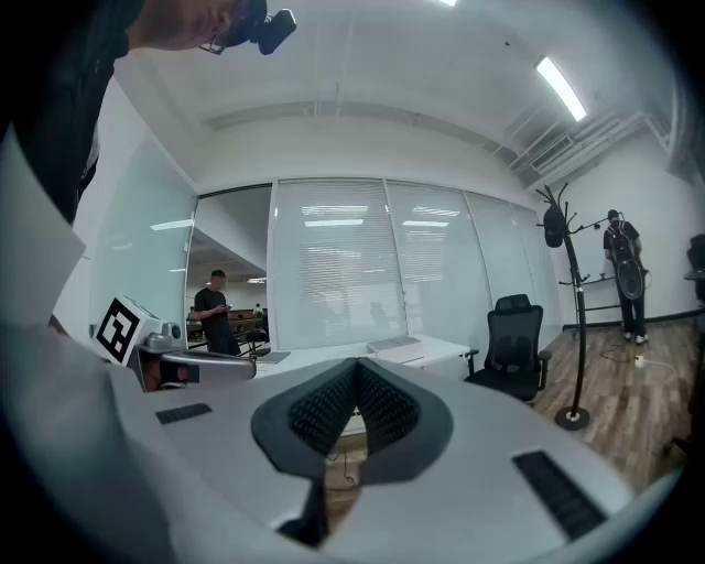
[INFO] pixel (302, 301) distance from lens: 1.28 m
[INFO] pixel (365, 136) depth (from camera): 1.66 m
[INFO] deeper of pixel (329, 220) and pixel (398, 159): pixel (398, 159)
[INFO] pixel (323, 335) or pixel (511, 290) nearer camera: pixel (323, 335)
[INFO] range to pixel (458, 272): 1.51 m
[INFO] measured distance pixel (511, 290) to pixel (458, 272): 0.90 m
